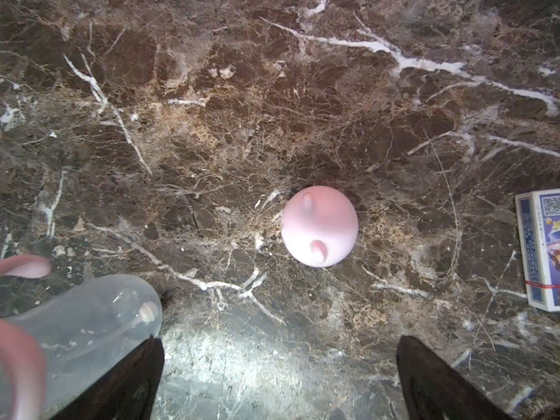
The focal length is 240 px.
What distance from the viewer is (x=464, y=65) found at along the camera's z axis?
22.1cm

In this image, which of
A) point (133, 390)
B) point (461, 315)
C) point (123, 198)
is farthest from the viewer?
point (123, 198)

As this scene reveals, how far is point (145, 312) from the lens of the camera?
238 millimetres

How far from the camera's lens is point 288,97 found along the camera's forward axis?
0.236m

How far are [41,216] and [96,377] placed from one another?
17.5cm

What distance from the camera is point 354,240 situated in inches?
7.38

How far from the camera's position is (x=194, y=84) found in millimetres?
247

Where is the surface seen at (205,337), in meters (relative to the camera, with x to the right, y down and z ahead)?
(-0.074, 0.119, 0.231)

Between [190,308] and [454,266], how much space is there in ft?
0.824

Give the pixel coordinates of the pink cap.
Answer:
(319,225)

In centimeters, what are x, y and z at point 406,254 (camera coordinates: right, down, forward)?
(11.5, 3.8, 21.6)

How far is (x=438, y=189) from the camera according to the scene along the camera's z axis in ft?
0.712

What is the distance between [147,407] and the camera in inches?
3.25

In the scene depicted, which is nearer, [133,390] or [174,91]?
[133,390]

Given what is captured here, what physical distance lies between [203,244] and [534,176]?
307 mm

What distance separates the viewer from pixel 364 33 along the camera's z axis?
23.2 centimetres

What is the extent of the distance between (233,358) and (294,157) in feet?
0.634

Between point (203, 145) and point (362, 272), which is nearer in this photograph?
point (362, 272)
